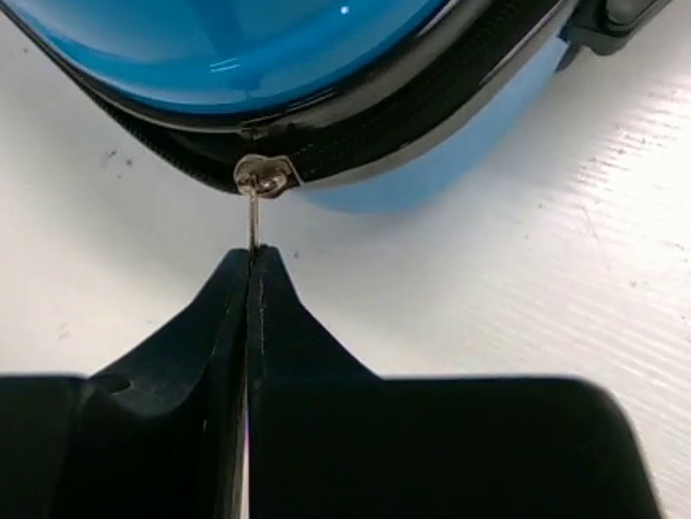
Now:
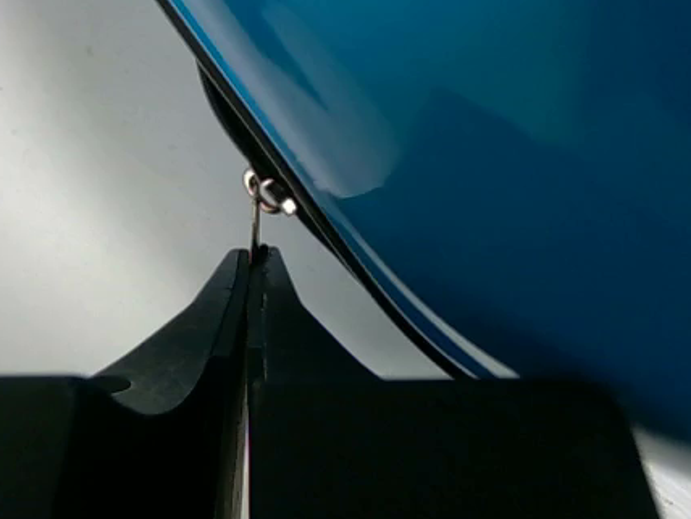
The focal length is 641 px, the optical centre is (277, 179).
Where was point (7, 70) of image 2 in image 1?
out of view
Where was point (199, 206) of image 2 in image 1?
[53, 224]
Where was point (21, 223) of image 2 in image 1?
out of view
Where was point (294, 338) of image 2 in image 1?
on the gripper
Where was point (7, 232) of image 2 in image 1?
out of view
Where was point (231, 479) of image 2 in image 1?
on the gripper
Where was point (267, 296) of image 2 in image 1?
on the gripper
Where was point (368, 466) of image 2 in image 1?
on the gripper
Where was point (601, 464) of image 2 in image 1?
on the gripper
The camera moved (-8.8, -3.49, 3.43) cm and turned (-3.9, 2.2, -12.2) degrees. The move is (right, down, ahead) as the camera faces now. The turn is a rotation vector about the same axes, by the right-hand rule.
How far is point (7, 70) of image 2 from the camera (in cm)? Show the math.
Same point in image 1: out of view, so can't triangulate
Depth ≈ 31.7 cm
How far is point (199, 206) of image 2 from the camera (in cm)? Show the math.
Same point in image 1: (53, 224)
Lens distortion: small
Without the rotation = (53, 224) rotated by (3.9, -2.2, 12.2) degrees = (25, 129)
Parallax in x = 25 - 199 = -174 px
Pixels from centre = 25 - 277 = -252 px
Depth = (focal length * move right - pixels from centre * move ahead) / parallax = (641 * (-8.8) - (-252) * 3.43) / (-174) = (-5640.8 - (-864.36)) / (-174) = -4776.44 / (-174) = 27.5 cm
